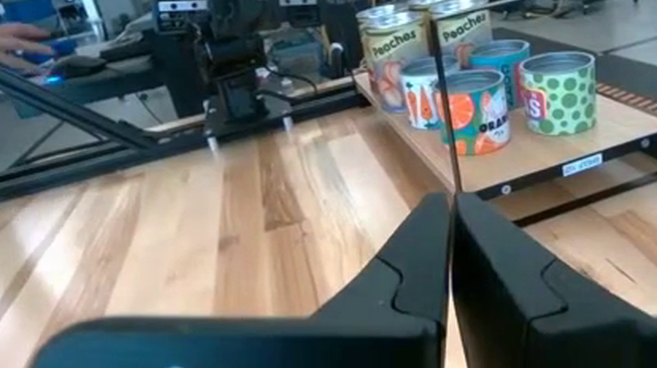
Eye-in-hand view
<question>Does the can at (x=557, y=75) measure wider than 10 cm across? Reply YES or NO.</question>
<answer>NO</answer>
